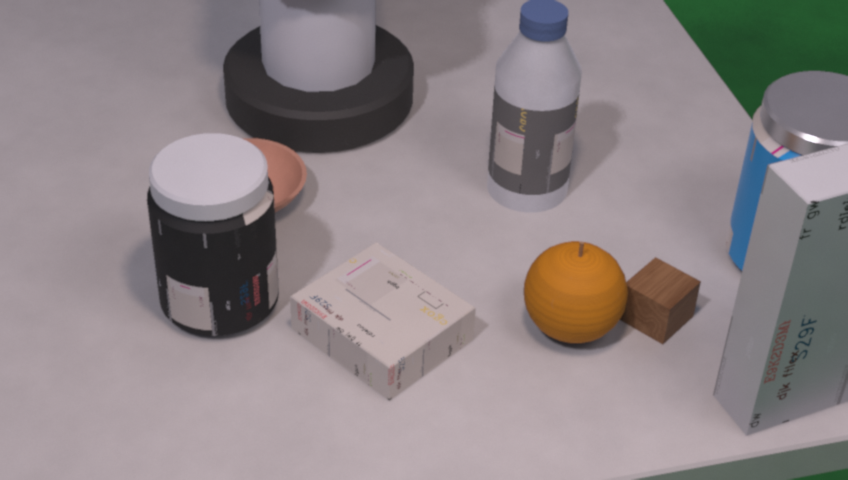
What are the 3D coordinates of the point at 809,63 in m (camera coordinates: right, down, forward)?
(0.647, -0.296, 2.320)

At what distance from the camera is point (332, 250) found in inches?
35.14

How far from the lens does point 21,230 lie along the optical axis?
0.899 meters

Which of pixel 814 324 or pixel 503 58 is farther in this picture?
pixel 503 58

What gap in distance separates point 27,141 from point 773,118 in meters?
0.510

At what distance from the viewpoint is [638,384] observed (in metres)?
0.809

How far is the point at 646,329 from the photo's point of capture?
33.00 inches

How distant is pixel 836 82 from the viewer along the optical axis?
0.844 metres

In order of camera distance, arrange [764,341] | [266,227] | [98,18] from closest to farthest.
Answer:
[764,341], [266,227], [98,18]

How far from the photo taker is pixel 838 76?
0.849 meters

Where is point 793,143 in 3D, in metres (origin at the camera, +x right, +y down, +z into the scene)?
(0.216, -0.056, 0.807)

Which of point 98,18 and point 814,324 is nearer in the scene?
point 814,324

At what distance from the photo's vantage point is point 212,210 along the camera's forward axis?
0.764 m

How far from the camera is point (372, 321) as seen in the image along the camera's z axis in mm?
803

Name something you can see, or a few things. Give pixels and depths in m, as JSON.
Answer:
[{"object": "bottle", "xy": [534, 112], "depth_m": 0.876}, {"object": "box", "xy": [382, 319], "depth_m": 0.804}]

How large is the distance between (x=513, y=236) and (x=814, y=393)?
0.736 feet

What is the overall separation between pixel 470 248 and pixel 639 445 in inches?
7.46

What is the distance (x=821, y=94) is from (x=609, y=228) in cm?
16.5
